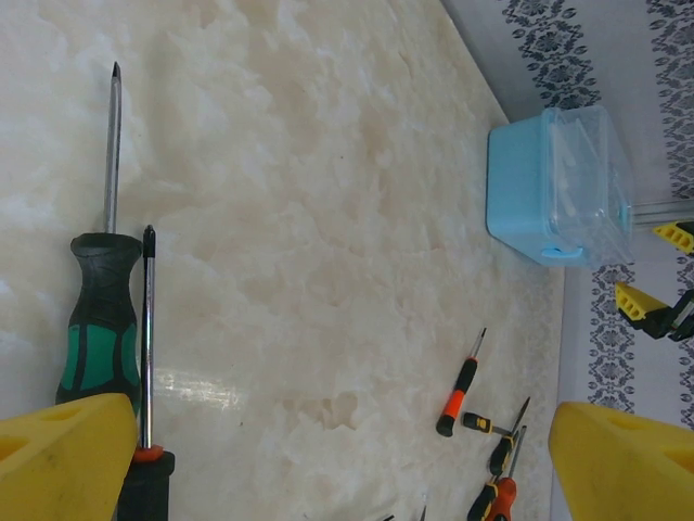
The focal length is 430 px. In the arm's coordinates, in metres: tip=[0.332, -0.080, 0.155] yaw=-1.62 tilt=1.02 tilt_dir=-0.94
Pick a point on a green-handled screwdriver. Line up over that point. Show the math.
Green-handled screwdriver: at (102, 331)
Spot straight below the gripper: (113, 371)
Gap right in the picture ≈ -0.004 m
Gap up in the picture ≈ 0.016 m
Picture right, in the arm's axes = (cos(yaw), sin(yaw)) = (cos(-1.62), sin(-1.62)) = (-0.049, -0.999)
Picture up, in the arm's axes = (-sin(yaw), cos(yaw)) = (0.999, -0.049)
Move = gap right × picture right + gap up × picture up = -0.004 × (-0.049, -0.999) + 0.016 × (0.999, -0.049) = (0.016, 0.003) m
New position = tip + move = (0.332, -0.080) + (0.016, 0.003) = (0.348, -0.077) m
Length of the move = √(0.016² + 0.003²) = 0.016 m
Already lined up (within 0.02 m)? 0.016 < 0.02, so yes
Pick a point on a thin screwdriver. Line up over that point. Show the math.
Thin screwdriver: at (449, 417)
Spot straight below the gripper: (113, 371)
Gap right in the picture ≈ 0.326 m
Gap up in the picture ≈ -0.079 m
Picture right, in the arm's axes = (cos(yaw), sin(yaw)) = (cos(-1.62), sin(-1.62)) = (-0.049, -0.999)
Picture up, in the arm's axes = (-sin(yaw), cos(yaw)) = (0.999, -0.049)
Move = gap right × picture right + gap up × picture up = 0.326 × (-0.049, -0.999) + (-0.079) × (0.999, -0.049) = (-0.095, -0.322) m
New position = tip + move = (0.332, -0.080) + (-0.095, -0.322) = (0.237, -0.402) m
Length of the move = √((-0.095)² + (-0.322)²) = 0.336 m
Already lined up (within 0.02 m)? 0.336 ≥ 0.02, so no
